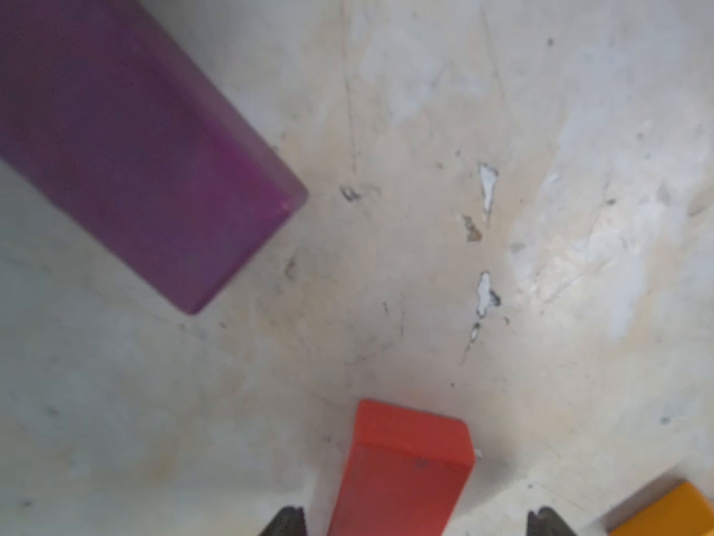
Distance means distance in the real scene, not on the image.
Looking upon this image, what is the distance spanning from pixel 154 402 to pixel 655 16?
0.124m

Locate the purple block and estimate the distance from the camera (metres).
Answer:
(87, 117), 0.062 metres

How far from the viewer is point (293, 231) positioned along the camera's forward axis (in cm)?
7.7

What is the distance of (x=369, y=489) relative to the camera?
0.267 ft

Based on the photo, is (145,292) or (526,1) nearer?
(526,1)

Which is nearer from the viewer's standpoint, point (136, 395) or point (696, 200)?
point (696, 200)

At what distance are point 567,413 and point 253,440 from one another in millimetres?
79

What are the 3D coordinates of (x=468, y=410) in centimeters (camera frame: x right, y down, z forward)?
(2.8, 3.3, 8.7)

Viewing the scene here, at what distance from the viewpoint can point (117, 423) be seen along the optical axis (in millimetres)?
98

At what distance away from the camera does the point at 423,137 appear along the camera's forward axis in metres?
0.069

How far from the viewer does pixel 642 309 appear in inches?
2.96

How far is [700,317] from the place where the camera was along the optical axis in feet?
0.244

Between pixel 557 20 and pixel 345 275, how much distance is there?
56 millimetres

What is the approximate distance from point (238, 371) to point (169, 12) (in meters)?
0.064

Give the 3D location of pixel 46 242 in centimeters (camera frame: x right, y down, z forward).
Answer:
(-6.0, -0.4, 8.3)

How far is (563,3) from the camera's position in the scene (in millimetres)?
61

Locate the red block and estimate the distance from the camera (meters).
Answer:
(394, 508), 0.083 meters

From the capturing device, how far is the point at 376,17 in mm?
65
